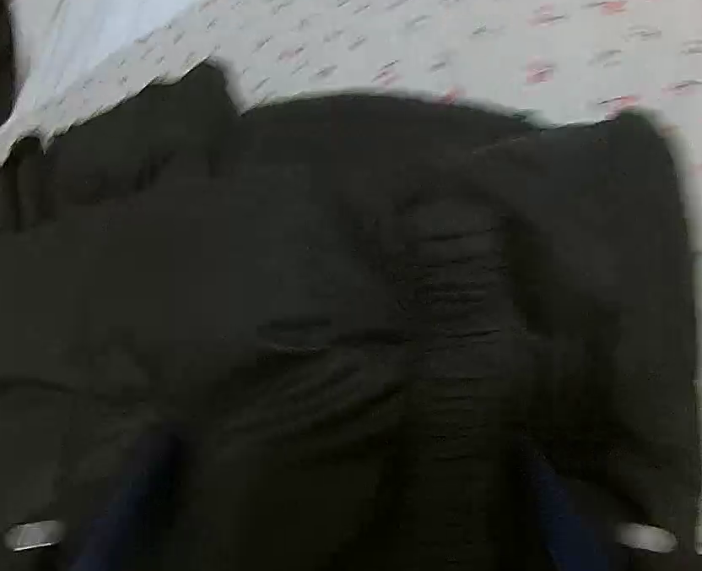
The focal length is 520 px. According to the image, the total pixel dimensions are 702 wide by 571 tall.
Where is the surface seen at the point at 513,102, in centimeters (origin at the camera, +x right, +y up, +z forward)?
(7.8, 8.7, 23.1)

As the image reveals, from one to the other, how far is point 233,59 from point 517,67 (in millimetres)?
222

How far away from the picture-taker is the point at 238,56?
363 mm

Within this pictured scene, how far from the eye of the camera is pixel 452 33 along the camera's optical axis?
27.1 cm

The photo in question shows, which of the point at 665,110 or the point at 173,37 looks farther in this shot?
the point at 173,37

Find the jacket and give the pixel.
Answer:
(271, 379)

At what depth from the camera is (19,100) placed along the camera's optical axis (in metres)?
0.54

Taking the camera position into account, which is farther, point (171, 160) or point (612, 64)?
point (171, 160)

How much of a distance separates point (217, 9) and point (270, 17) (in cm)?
8.5

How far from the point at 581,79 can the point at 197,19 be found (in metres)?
0.36

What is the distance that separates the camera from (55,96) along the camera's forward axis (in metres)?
0.50

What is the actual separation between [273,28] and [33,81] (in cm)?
40.4

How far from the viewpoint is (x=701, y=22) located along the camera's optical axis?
0.676ft

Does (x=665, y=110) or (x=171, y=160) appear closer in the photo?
(x=665, y=110)

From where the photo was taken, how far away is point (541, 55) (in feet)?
0.78

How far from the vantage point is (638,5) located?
22.9cm

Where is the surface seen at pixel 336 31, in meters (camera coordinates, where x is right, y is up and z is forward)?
(-0.009, 0.172, 0.323)

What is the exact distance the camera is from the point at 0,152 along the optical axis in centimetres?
48.4
